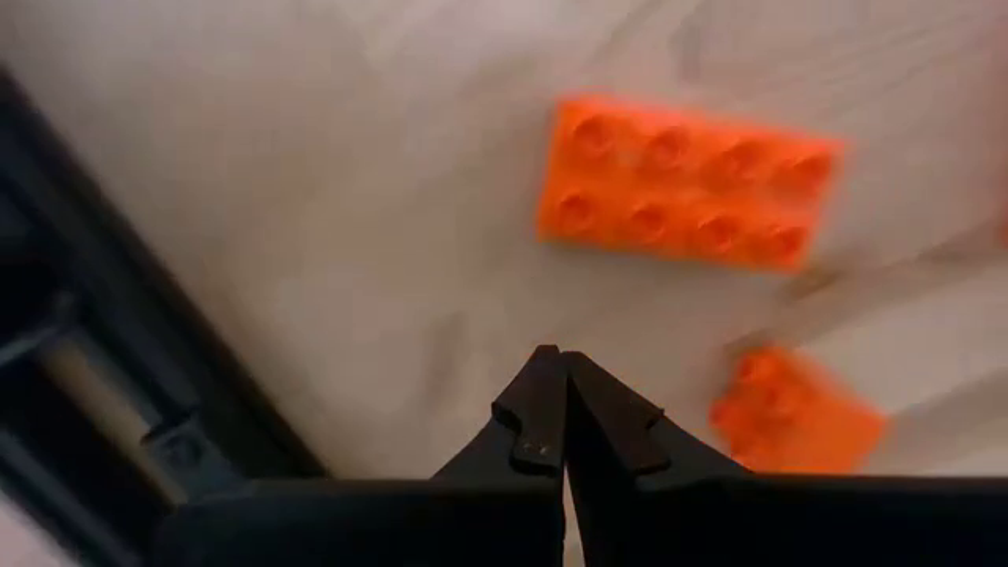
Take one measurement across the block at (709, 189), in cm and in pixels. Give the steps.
Physical size ≈ 6.7 cm
Endpoints: (549, 164), (821, 207)
Size in pixels = √((821 − 549)² + (207 − 164)²) = 275 px
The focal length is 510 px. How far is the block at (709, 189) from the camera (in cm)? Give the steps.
Distance = focal length × physical size / size in pixels = 510 × 6.7 / 275 = 12.4 cm
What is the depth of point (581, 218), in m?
0.130
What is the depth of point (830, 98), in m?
0.129
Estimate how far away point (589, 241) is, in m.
0.144
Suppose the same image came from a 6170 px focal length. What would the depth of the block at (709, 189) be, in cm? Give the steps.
Distance = focal length × physical size / size in pixels = 6170 × 6.7 / 275 = 150.3 cm
